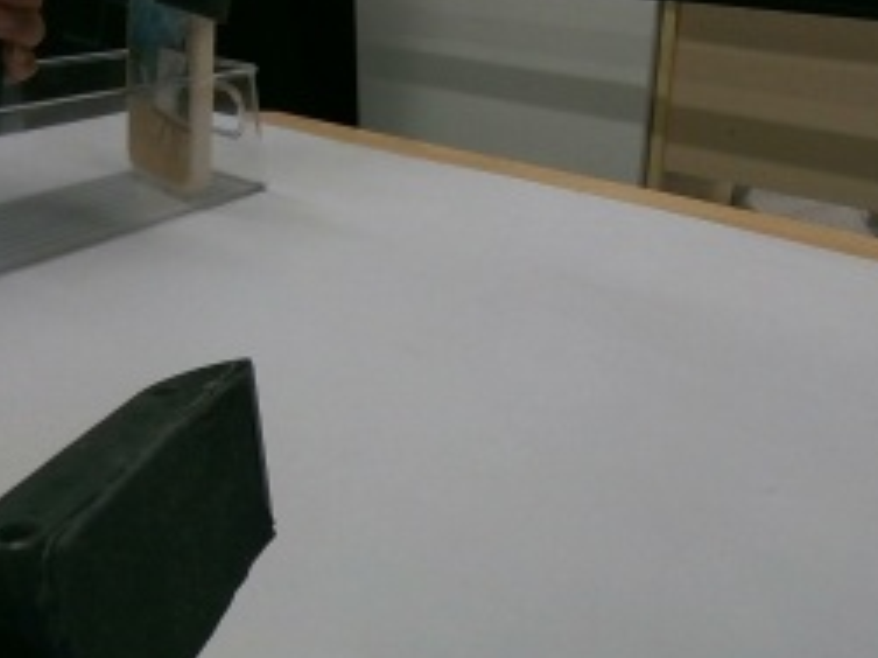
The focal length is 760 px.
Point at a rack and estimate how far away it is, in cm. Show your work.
Pixel: (1, 236)
Endpoints: (4, 104), (51, 258)
Apparent span = sqrt((51 - 4)**2 + (258 - 104)**2) = 161 px
Real span ~ 7.4 cm
Depth = focal length * real span / apparent span = 760 * 7.4 / 161 = 34.9 cm
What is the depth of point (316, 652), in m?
0.184
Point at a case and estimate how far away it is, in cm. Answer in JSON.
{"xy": [176, 92], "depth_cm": 40.8}
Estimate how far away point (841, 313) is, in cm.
35.6
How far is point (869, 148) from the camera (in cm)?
137.9
